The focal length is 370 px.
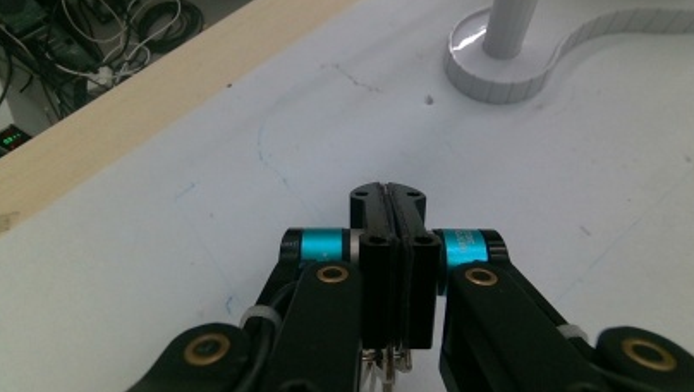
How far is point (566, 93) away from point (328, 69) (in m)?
0.135

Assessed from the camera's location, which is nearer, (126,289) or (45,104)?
(126,289)

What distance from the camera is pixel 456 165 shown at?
0.192m

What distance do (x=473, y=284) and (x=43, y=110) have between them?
144.5cm

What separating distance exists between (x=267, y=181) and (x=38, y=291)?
0.421 ft

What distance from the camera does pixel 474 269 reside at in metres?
0.074

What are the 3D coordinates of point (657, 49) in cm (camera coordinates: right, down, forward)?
(17.4, -8.2, 20.7)

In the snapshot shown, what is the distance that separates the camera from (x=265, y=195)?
19.7cm

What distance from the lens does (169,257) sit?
0.620 feet

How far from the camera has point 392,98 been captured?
0.702 ft

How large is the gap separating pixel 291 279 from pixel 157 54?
1.324 meters

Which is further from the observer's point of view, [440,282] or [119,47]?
[119,47]

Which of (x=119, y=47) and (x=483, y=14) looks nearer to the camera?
(x=483, y=14)

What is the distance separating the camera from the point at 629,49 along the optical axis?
0.209 meters

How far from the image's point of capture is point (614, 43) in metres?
0.211

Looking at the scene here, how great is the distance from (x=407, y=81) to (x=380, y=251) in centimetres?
15.9

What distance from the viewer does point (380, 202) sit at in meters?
0.107

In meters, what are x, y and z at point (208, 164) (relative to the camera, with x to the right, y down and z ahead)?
(-0.078, -0.018, 0.210)

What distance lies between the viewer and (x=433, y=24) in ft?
0.768

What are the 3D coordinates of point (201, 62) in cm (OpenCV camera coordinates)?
(-10.5, -9.6, 26.9)

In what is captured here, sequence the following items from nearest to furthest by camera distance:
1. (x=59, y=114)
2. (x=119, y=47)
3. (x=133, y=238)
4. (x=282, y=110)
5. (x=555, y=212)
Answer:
(x=555, y=212)
(x=133, y=238)
(x=282, y=110)
(x=59, y=114)
(x=119, y=47)

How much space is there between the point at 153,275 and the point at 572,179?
0.697 feet

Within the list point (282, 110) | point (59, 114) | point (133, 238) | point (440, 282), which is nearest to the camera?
point (440, 282)
